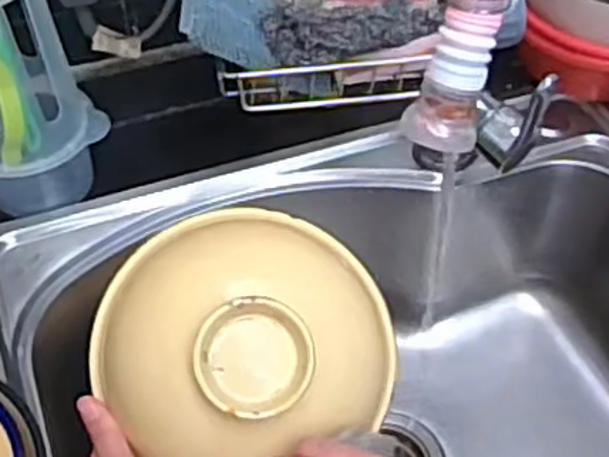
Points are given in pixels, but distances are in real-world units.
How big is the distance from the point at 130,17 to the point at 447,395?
44.0 cm

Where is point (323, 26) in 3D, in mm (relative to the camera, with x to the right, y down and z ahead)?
(13, -130, 586)

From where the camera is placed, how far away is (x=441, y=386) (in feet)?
2.620

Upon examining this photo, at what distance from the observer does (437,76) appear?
0.443 metres

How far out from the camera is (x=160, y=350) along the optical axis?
1.676 ft

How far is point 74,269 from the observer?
67.2cm

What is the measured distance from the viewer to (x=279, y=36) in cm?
59.8

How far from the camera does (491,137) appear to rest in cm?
67.5

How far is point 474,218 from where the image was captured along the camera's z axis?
2.628 feet

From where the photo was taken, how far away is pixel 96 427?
51.2 centimetres

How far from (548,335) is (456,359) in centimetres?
9.2

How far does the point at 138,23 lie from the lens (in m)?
0.744

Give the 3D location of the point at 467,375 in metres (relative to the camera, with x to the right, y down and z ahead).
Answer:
(0.160, 0.145, 0.812)

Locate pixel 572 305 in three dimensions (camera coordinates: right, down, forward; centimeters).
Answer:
(26.2, 7.8, 82.0)
